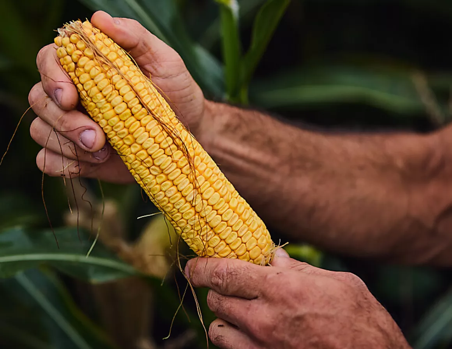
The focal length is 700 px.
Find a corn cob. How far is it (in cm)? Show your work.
Pixel: (161, 149)
Opposite edges: (62, 28), (255, 262)
Size in the image = sqrt((255 - 62)**2 + (262 - 28)**2) = 303 px
Physical size ~ 18.5 cm
Distance from the camera = focal length * physical size / size in the image = 700 * 18.5 / 303 = 42.7 cm
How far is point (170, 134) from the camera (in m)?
0.42
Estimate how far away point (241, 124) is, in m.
0.58
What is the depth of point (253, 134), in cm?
60.1
